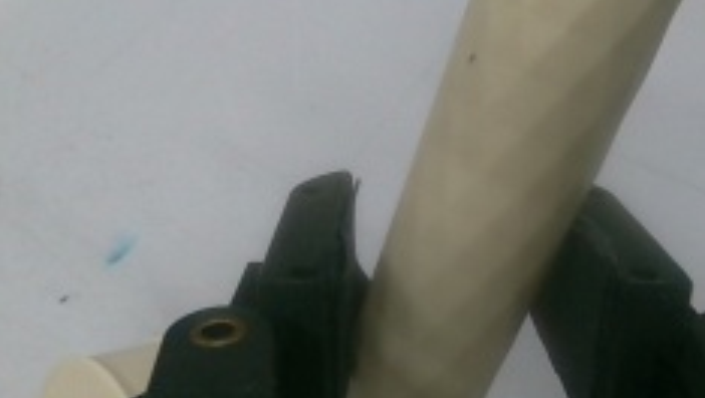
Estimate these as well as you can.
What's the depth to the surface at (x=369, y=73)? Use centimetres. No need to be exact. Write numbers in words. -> Twenty-five centimetres.
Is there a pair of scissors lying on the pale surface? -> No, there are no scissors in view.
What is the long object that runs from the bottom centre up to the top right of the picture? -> A beige tube or rod
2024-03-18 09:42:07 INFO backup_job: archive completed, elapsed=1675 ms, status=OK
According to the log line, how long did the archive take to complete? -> The archive took 1675 ms to complete.
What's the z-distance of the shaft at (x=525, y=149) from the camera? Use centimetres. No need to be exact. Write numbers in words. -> Eight centimetres.
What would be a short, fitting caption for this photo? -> Cream cylinder between dark gripper jaws
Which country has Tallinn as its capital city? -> Estonia
